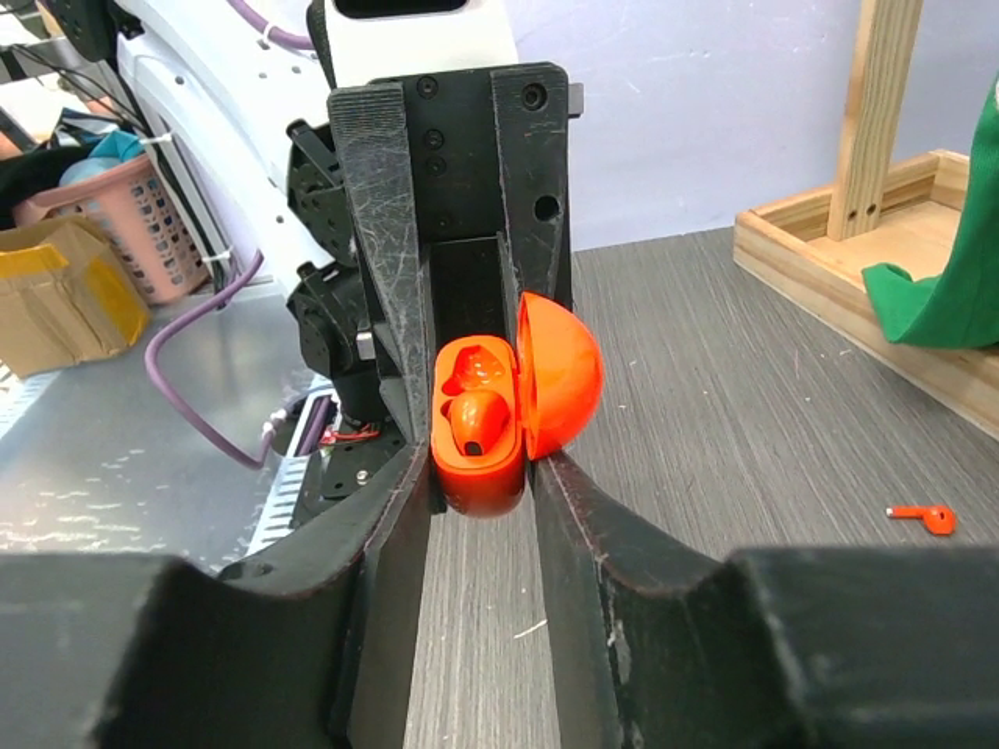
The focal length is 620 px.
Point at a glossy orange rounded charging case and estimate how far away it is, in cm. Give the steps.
Position in the image: (508, 409)
Opposite edges: (437, 475), (575, 317)
Span in the image = √((575 − 437)² + (475 − 317)²) = 210 px
Physical span ≈ 4.6 cm
Depth = focal length × physical span ÷ span in the image = 620 × 4.6 ÷ 210 = 13.6 cm
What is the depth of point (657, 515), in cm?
40.0
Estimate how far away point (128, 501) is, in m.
0.51
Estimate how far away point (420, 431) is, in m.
0.16
